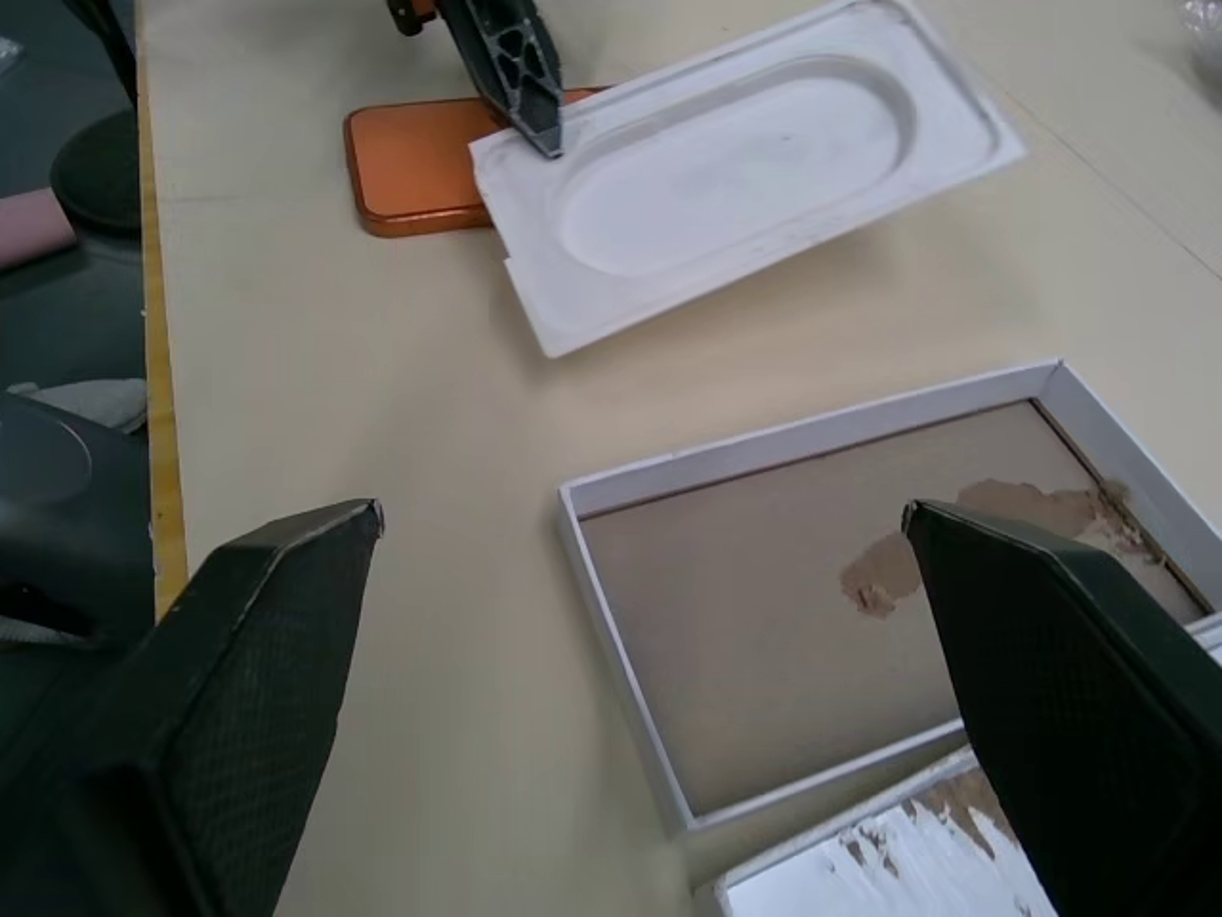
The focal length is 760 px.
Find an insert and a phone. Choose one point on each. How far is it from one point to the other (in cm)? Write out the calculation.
Insert: pixel (745, 163), depth ≈ 26.5 cm
Phone: pixel (411, 163), depth ≈ 29.9 cm
Difference across the image ≈ 12.7 cm
Depth difference = 29.9 - 26.5 = 3.4 cm
Total distance = √(difference across the image² + depth difference²) = √(12.7² + 3.4²) = 13.1 cm
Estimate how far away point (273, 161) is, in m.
0.32
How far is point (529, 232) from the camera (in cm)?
26.3
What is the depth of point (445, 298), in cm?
26.9
